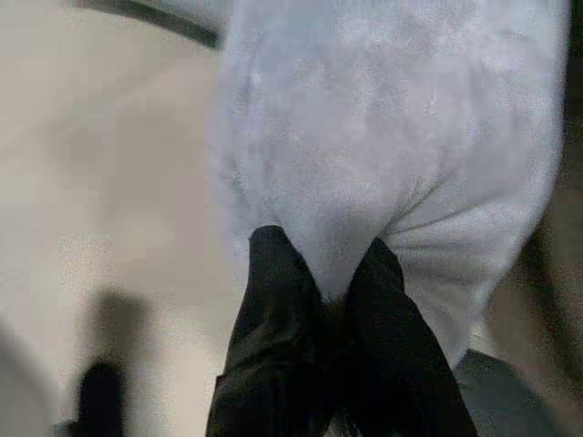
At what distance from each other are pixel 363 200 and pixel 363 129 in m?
0.016

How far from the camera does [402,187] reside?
81 millimetres

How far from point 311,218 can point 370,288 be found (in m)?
0.017

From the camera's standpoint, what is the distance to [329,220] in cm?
6.9

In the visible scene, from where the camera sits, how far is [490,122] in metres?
0.095

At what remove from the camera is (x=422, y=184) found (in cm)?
8.6

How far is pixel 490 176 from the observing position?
0.326 feet

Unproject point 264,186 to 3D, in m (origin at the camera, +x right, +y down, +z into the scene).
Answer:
(-0.006, -0.006, 0.081)

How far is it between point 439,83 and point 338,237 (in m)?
0.049

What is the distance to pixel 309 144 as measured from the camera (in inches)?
2.95

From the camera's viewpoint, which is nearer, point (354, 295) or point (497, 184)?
point (354, 295)

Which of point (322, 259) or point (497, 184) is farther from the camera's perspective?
point (497, 184)

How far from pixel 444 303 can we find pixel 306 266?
0.196 ft

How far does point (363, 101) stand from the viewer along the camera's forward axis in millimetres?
80

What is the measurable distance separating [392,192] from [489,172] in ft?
0.125

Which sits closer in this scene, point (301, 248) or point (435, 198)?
point (301, 248)

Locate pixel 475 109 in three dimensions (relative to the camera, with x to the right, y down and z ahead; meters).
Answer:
(0.046, -0.027, 0.092)

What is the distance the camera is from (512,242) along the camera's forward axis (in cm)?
10.8

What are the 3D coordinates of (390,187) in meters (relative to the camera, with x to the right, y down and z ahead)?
(0.021, -0.006, 0.078)

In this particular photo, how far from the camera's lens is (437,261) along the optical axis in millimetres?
103

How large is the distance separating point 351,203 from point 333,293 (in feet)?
0.057
